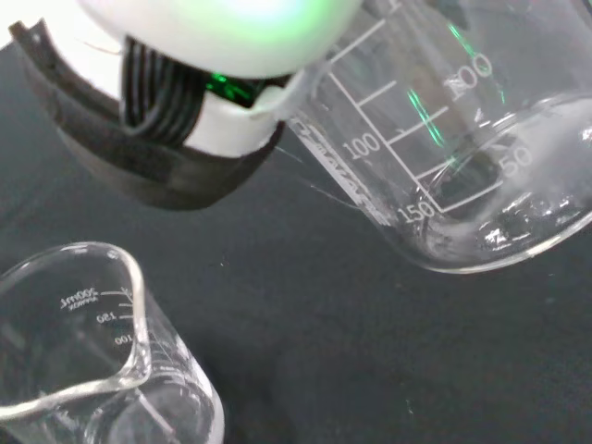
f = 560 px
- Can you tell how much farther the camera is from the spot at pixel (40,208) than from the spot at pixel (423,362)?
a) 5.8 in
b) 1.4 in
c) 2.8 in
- a
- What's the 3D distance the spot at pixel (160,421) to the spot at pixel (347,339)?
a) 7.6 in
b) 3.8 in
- b
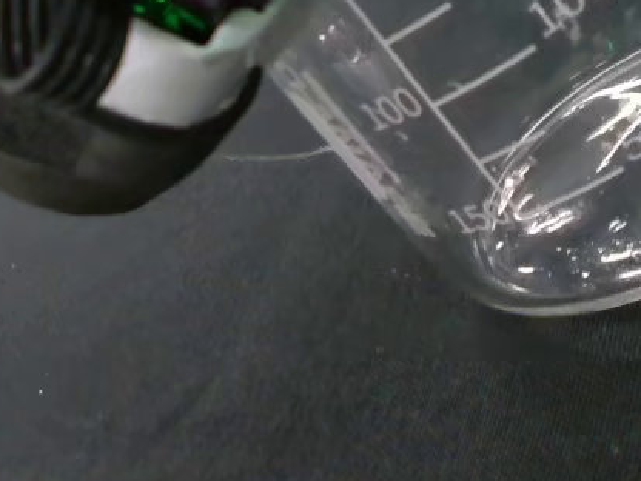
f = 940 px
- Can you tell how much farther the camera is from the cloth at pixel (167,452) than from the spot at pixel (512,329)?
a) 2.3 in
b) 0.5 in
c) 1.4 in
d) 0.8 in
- c
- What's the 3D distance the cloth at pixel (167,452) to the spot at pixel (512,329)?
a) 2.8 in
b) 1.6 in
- a
